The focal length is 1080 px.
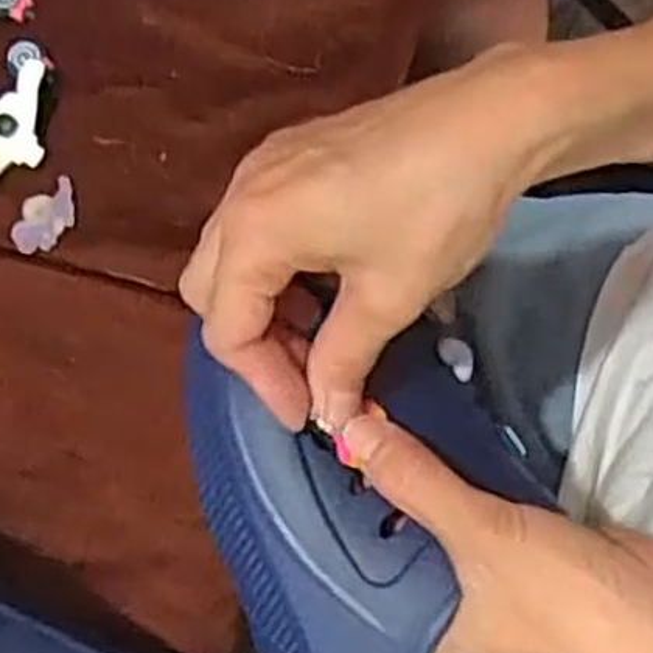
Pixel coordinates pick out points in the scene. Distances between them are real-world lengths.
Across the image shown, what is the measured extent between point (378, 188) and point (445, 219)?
0.068 ft

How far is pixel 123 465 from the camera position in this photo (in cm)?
45.2

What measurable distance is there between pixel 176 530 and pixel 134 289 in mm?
107

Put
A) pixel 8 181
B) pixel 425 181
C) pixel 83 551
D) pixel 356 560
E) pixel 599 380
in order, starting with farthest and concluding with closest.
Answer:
1. pixel 599 380
2. pixel 8 181
3. pixel 83 551
4. pixel 356 560
5. pixel 425 181

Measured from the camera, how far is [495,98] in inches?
11.97

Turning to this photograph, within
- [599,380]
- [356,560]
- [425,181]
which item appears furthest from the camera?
[599,380]

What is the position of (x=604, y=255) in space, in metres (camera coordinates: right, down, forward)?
(0.149, -0.038, 0.589)

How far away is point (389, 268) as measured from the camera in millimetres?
316

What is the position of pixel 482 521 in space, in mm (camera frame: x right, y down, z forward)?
(47, 59, 330)

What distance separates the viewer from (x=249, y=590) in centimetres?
36.8

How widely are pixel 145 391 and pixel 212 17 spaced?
0.600 ft

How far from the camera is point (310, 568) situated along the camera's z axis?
35.6 cm

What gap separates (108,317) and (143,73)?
121 millimetres

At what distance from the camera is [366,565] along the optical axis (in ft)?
1.16

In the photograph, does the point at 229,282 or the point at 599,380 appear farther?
the point at 599,380

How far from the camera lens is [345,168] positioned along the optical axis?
0.31 meters

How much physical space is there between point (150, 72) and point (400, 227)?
0.783ft

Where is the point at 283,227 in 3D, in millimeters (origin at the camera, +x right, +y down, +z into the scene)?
(-13, -29, 313)

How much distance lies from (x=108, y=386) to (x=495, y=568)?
20.3 cm

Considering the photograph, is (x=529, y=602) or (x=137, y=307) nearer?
(x=529, y=602)

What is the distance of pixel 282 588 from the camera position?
0.36 m

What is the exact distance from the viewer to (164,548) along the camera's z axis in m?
0.44

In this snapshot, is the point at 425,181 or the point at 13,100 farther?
the point at 13,100
